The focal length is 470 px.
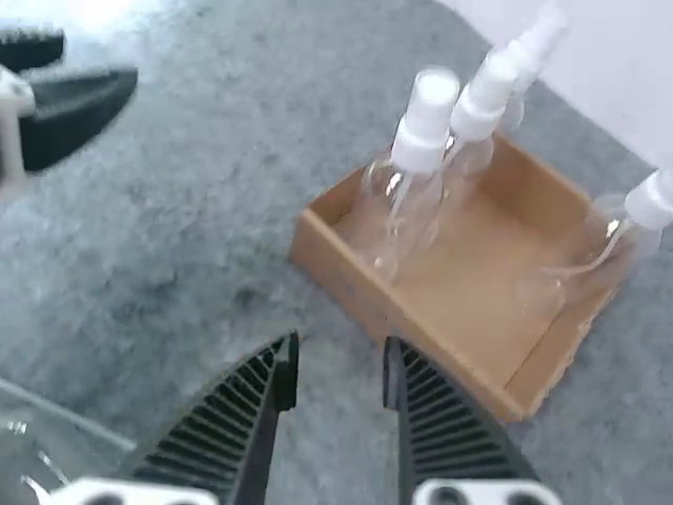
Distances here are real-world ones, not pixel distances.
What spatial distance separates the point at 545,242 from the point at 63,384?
1.015ft

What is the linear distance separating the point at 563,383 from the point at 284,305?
0.585 ft

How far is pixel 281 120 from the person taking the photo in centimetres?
35.2

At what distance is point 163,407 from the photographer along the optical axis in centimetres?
24.7

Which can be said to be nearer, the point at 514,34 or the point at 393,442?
the point at 393,442

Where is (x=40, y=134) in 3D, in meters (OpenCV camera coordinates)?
(-0.105, -0.041, 0.163)

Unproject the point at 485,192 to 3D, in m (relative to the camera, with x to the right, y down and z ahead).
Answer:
(0.102, -0.045, 0.350)

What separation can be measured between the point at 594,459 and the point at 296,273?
20.8cm

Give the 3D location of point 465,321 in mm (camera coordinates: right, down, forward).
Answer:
(75, 43, 300)

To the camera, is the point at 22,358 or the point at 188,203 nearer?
the point at 22,358

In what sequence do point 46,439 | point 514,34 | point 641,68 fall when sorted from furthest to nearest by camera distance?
point 514,34 → point 641,68 → point 46,439

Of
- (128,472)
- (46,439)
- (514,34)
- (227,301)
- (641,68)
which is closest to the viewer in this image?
(128,472)

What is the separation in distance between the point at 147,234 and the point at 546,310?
0.26 metres

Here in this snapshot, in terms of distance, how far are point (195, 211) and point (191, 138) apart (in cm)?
6.1

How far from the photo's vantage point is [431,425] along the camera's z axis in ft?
0.31

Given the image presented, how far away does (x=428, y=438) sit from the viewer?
92mm

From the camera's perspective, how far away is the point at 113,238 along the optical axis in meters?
0.28

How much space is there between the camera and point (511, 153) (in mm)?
314

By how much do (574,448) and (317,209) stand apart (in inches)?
8.08

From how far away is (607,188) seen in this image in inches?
14.98

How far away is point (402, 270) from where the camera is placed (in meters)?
0.31

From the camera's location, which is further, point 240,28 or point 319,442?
point 240,28

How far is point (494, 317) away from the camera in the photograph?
0.30m
